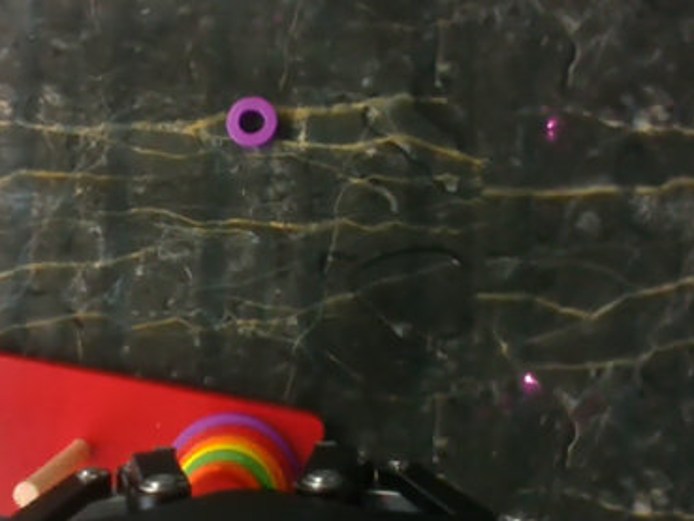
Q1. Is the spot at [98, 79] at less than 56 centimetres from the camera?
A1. Yep

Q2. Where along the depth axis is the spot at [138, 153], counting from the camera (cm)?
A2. About 32.9 centimetres

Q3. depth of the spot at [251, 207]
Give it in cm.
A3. About 33.2 centimetres

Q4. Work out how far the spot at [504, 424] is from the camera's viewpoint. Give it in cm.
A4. About 33.6 centimetres

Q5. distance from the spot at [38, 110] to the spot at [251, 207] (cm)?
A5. About 9.4 centimetres

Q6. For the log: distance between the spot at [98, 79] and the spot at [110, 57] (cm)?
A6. About 1.0 centimetres

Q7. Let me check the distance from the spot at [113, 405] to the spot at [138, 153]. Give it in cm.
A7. About 9.9 centimetres

